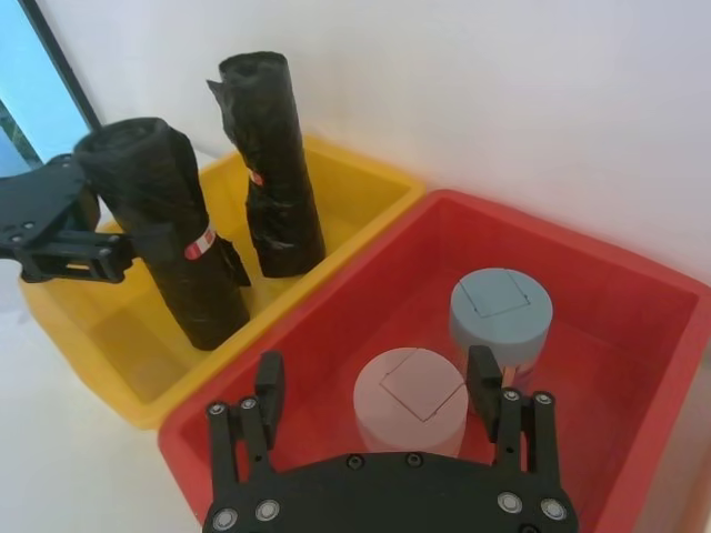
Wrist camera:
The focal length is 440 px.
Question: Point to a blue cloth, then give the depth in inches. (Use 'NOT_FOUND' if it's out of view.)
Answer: NOT_FOUND

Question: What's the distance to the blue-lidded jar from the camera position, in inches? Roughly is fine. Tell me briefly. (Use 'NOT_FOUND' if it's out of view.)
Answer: The blue-lidded jar sits 8 in from the camera.

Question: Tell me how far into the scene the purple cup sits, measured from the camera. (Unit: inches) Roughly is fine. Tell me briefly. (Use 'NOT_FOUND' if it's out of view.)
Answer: NOT_FOUND

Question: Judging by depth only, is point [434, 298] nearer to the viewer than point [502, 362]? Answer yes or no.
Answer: no

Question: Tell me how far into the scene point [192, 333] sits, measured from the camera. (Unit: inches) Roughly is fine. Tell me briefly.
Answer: The distance between the lens and point [192, 333] is 12 in.

